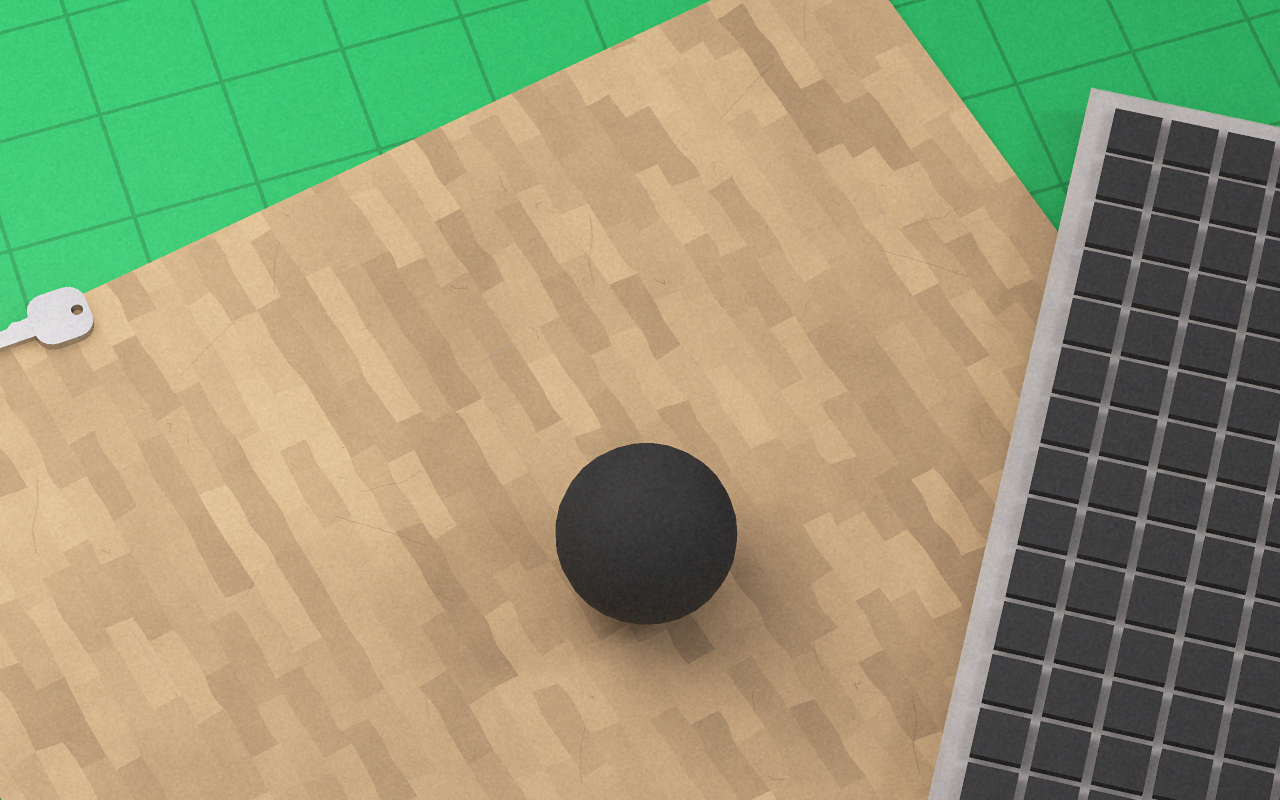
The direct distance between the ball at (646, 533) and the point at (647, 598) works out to 0.02 m.
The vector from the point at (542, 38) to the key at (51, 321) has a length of 0.20 m.
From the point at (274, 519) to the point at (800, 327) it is 0.18 m.
